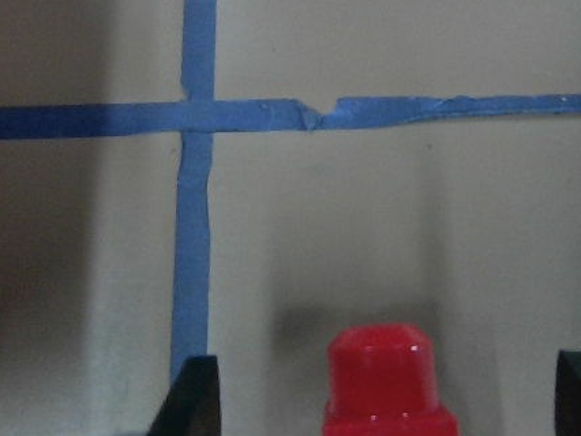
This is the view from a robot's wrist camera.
Question: whats the distance to the red block at 388,425 from the gripper fingers
Answer: ~0.015 m

